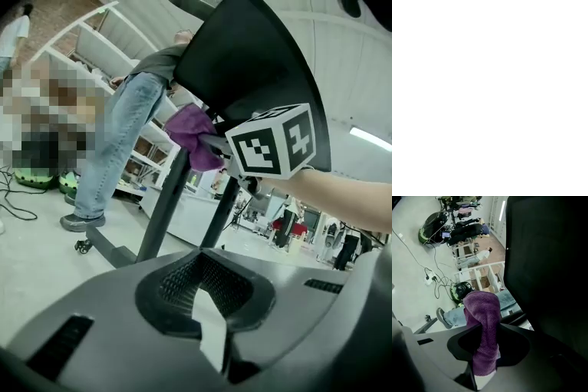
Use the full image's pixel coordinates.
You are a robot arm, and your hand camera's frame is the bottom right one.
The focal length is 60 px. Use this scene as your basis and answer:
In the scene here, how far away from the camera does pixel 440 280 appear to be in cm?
69.2

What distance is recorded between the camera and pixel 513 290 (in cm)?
17.1

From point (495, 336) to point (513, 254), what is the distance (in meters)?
0.177

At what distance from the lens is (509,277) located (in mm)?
172

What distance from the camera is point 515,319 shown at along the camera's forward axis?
13.1cm

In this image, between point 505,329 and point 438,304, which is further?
point 438,304

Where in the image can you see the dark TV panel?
(556,272)

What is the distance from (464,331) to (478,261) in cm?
259.5

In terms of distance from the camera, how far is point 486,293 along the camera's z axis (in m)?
0.119

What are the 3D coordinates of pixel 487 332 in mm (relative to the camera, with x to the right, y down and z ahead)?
(-4, 64, 85)

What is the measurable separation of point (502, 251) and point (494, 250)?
0.478 meters

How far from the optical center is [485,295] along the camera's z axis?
0.116 meters

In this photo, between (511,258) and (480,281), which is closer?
(511,258)

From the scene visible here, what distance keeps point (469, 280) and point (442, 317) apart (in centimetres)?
171.1

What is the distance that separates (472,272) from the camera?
2.212 metres

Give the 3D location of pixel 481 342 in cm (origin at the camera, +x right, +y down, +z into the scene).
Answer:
(-1.4, 8.4, 8.3)

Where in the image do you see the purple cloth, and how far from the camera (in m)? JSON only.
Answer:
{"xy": [483, 324], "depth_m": 0.093}

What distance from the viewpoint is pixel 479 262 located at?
2.297 m

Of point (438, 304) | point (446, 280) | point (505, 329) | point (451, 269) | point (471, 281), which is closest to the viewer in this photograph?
point (505, 329)
